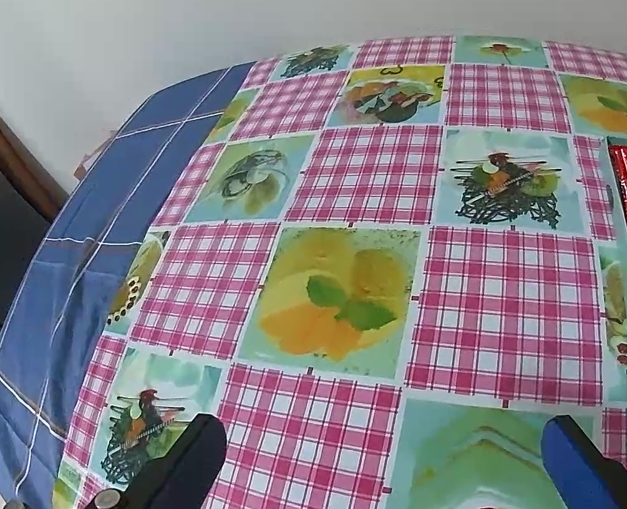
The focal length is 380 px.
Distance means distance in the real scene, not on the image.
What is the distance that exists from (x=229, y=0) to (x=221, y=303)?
0.503 metres

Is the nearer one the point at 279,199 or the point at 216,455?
the point at 216,455

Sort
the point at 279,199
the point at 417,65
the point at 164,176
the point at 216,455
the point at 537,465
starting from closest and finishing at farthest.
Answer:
the point at 216,455 → the point at 537,465 → the point at 279,199 → the point at 417,65 → the point at 164,176

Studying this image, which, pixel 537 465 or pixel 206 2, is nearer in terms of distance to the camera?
pixel 537 465

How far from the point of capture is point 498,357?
0.199 meters

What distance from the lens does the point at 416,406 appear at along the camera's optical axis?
0.651ft

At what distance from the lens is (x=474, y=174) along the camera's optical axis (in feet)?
0.946

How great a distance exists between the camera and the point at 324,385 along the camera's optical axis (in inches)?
8.87

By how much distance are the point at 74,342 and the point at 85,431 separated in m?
0.101

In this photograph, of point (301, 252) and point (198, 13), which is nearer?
point (301, 252)

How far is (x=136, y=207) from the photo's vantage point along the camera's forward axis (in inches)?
16.99

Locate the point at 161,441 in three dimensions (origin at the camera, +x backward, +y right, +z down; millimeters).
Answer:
(-240, -117, 129)

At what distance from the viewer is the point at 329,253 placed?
28.6 centimetres

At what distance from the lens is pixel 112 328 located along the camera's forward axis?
328 millimetres

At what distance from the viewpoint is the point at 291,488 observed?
19.1 centimetres

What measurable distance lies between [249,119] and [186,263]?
207 millimetres

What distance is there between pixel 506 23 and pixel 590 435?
0.487 meters

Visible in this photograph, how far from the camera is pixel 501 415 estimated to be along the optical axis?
0.586ft

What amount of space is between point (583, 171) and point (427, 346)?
204 millimetres

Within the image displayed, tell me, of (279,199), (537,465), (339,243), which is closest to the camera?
(537,465)

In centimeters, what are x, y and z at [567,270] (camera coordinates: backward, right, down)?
(-21.4, 16.7, 0.6)

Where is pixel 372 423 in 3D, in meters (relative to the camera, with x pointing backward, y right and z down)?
(-0.200, 0.031, 0.095)

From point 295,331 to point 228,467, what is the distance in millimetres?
102
